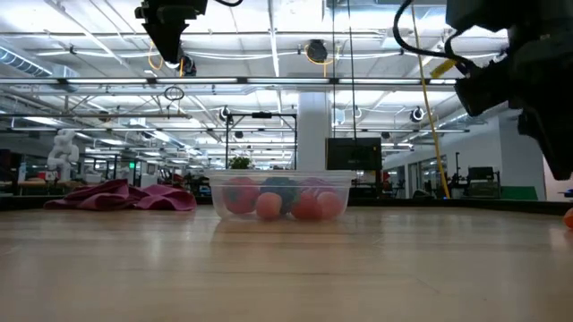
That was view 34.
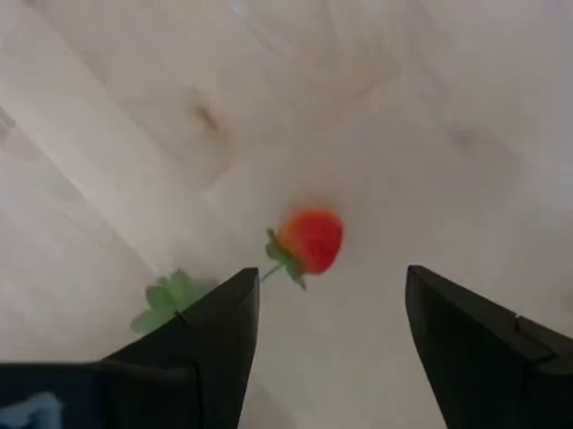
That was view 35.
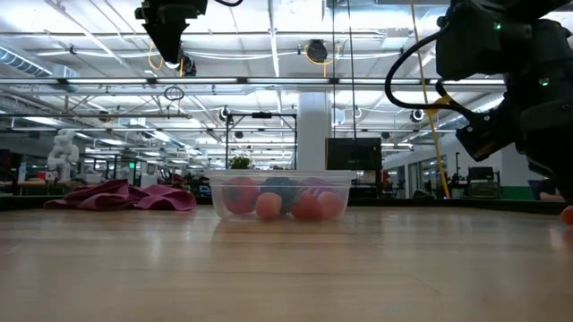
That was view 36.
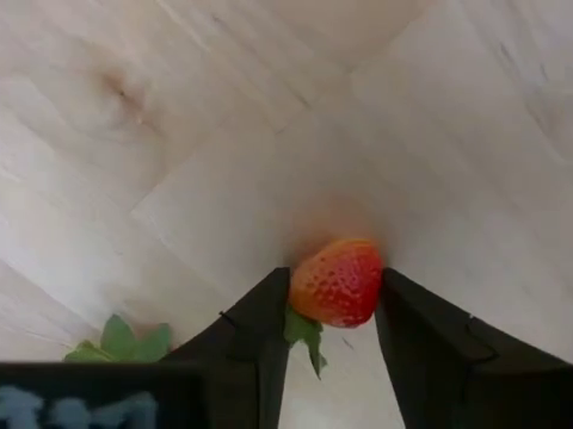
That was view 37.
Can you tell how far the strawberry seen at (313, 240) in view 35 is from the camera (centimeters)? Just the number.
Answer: 15.9
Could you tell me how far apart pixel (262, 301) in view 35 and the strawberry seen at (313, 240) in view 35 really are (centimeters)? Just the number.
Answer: 4.2
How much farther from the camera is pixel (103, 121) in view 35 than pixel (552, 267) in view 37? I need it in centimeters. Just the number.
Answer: 6.7
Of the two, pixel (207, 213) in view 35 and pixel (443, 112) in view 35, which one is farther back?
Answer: pixel (207, 213) in view 35
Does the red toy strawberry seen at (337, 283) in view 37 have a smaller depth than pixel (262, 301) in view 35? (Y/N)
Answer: Y
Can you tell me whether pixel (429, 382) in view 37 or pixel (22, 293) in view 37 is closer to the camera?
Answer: pixel (429, 382) in view 37
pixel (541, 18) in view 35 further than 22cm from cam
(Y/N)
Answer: N
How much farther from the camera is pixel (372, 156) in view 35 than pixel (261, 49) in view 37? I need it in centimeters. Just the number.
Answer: 6.2
